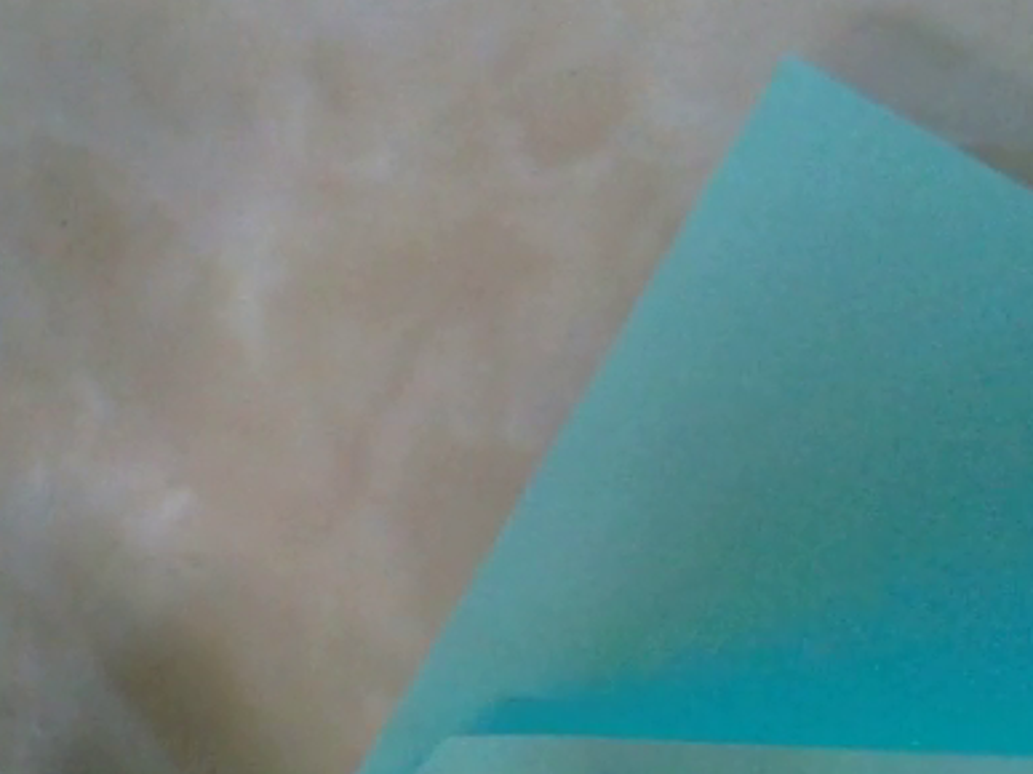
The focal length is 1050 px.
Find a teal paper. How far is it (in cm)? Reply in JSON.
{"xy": [919, 471], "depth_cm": 8.2}
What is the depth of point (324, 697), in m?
0.13
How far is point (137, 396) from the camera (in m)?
0.14
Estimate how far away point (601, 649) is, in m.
0.10
